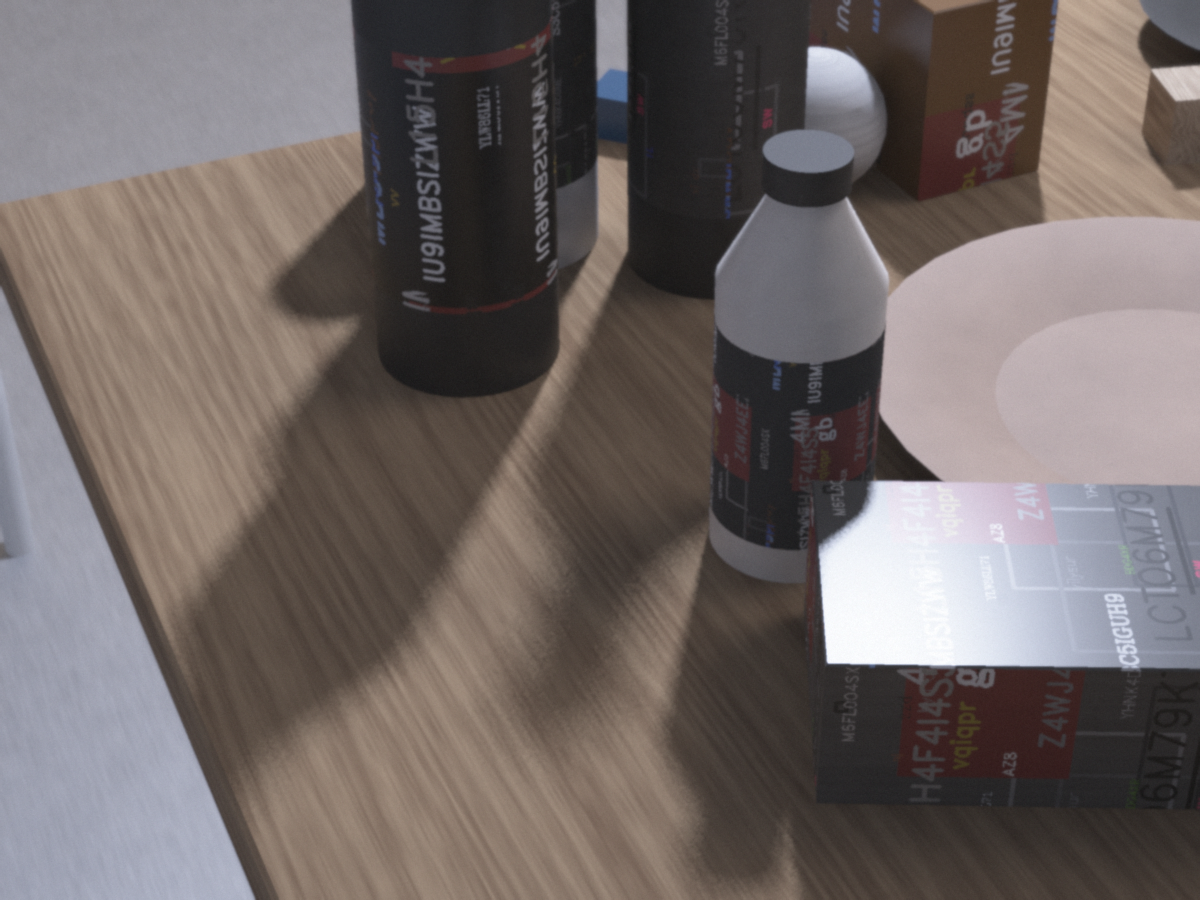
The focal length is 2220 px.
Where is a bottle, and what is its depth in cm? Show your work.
Location: (793, 356)
Endpoints: (793, 582), (806, 130)
Apparent size = sqrt((806 - 793)^2 + (582 - 130)^2) = 452 px
Actual size ≈ 16.5 cm
Distance from the camera = focal length * actual size / apparent size = 2220 * 16.5 / 452 = 81.0 cm
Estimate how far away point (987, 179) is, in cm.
103.7
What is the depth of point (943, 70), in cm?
99.0
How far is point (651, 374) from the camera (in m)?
0.911
